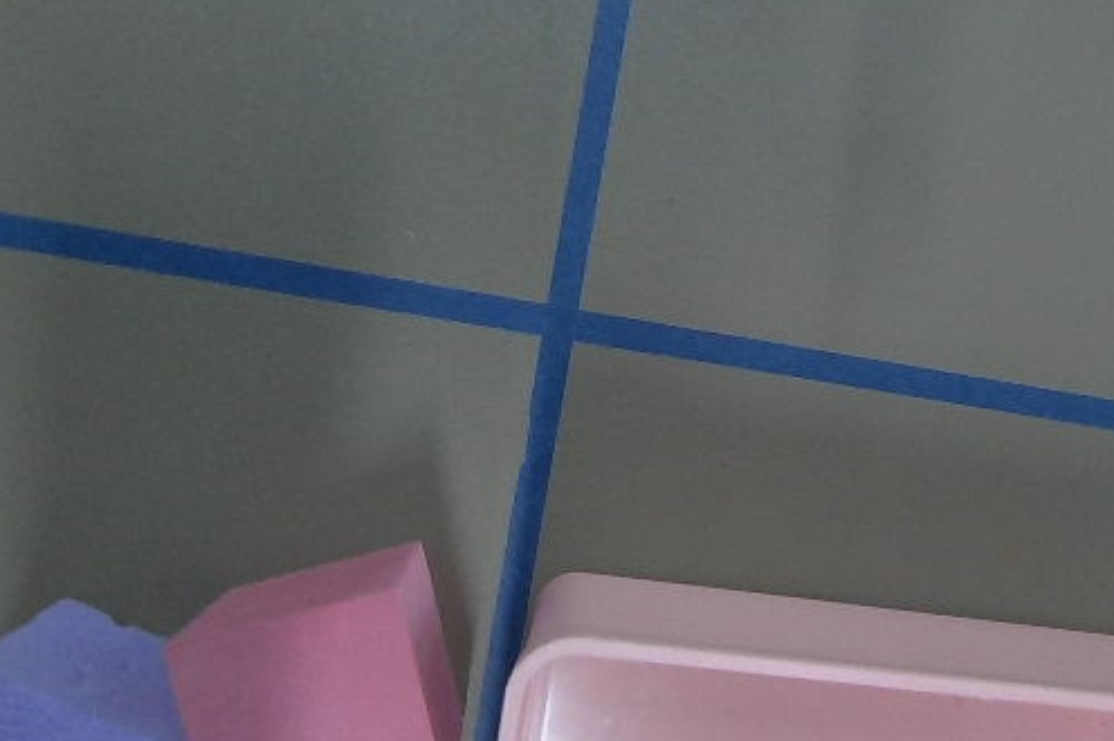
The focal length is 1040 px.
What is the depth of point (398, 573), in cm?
28.3
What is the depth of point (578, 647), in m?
0.228
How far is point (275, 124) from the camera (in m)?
0.312
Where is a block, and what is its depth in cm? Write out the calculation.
Location: (315, 690)
Edges: (190, 736), (450, 671)
Apparent span = √((450 − 190)² + (736 − 671)²) = 268 px
Real span ≈ 7.1 cm
Distance = focal length × real span ÷ apparent span = 1040 × 7.1 ÷ 268 = 27.6 cm
